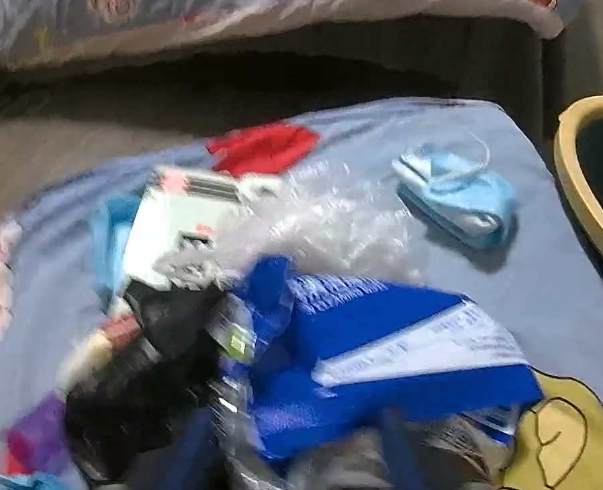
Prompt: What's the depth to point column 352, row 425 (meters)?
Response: 0.112m.

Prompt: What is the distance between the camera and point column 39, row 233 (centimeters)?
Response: 31.9cm.

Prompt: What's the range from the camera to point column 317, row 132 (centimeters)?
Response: 33.1cm.

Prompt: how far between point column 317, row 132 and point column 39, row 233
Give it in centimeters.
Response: 25.8cm.

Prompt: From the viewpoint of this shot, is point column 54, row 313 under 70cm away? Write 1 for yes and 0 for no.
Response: 1

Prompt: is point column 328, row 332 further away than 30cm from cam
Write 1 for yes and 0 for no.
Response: 0

